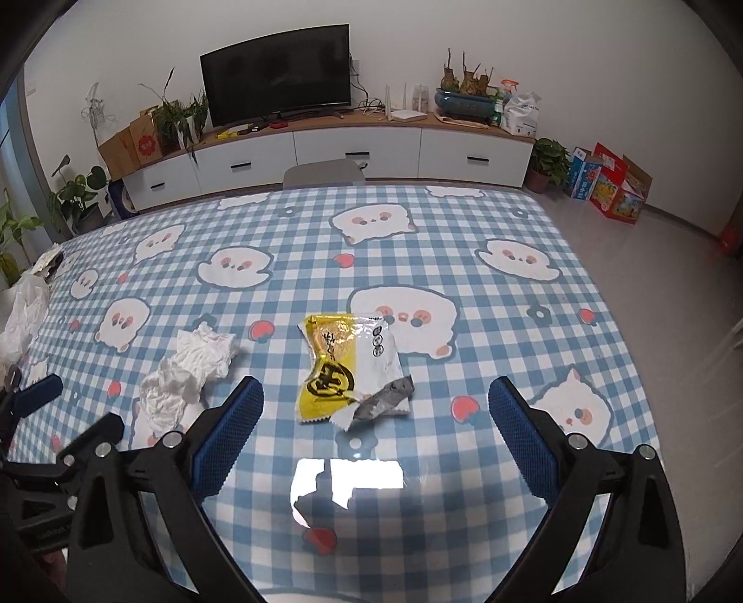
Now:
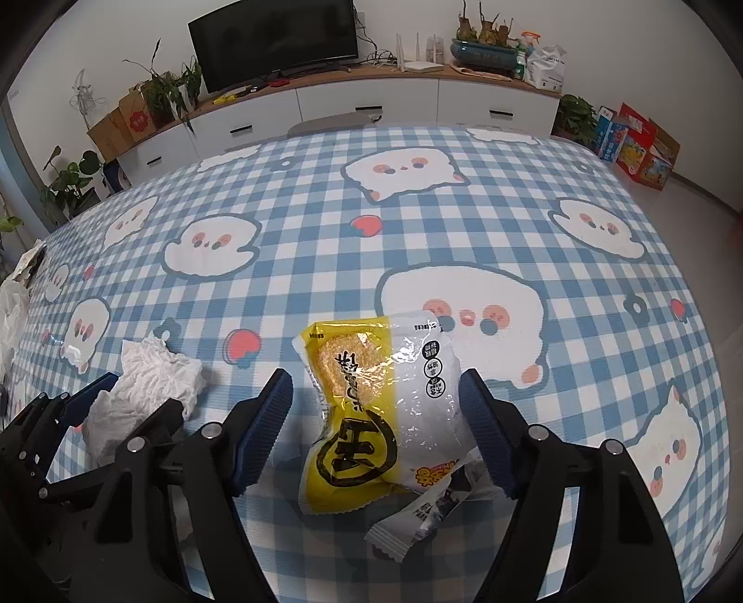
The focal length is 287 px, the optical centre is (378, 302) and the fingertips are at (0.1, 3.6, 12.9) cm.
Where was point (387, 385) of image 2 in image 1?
[350, 349]
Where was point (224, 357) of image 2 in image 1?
[249, 337]
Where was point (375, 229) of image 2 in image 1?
[350, 263]
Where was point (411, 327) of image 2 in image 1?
[367, 318]
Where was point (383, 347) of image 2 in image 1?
[350, 329]
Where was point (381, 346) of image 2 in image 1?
[349, 329]
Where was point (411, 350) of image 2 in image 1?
[366, 331]
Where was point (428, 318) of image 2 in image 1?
[378, 315]
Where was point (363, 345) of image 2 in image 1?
[339, 328]
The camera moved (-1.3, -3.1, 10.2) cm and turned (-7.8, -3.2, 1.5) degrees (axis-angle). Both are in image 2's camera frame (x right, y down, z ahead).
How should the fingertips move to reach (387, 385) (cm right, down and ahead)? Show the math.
Same point in image 1: (350, 349)
Lens distortion: small
With the camera's turn undone = (350, 349) rotated by (7.8, 3.2, -1.5) degrees = (367, 310)
Shift in y = 310 - 385 = -75 px
Pixels from centre = 310 - 302 = 8 px
Depth = (focal length · move down - pixels from centre · move ahead) / shift = (287 · (-3.1) - 8 · 10.2) / (-75) = (-889.7 - 81.6) / (-75) = -971.3 / (-75) = 13.0 cm
Right of the camera = (x - centre x) · depth / focal length = (387 - 378) · 13.0 / 287 = 0.4 cm
Down from the camera = (y - centre y) · depth / focal length = (385 - 302) · 13.0 / 287 = 3.8 cm
From the fingertips = (right, down, depth) - fingertips = (0.4, 3.8, 13.0) - (0.1, 3.6, 12.9) = (0.3, 0.2, 0.1) cm
If I closed now, would that point be between the fingertips? yes
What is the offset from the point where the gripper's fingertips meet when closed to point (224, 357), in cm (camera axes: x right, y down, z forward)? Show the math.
Same point in image 1: (249, 337)
Lens distortion: noticeable, but triangulation still works here
With the camera's turn undone = (249, 337) rotated by (7.8, 3.2, -1.5) degrees = (269, 300)
Shift in y = 300 - 357 = -57 px
Pixels from centre = 300 - 302 = -2 px
Depth = (focal length · move down - pixels from centre · move ahead) / shift = (287 · (-3.1) - (-2) · 10.2) / (-57) = (-889.7 - (-20.4)) / (-57) = -869.3 / (-57) = 15.3 cm
Right of the camera ≈ -9.3 cm
Down from the camera ≈ 3.3 cm
From the fingertips = (right, down, depth) - fingertips = (-9.3, 3.3, 15.3) - (0.1, 3.6, 12.9) = (-9.4, -0.3, 2.4) cm
If I closed now, would that point be between the fingertips? no
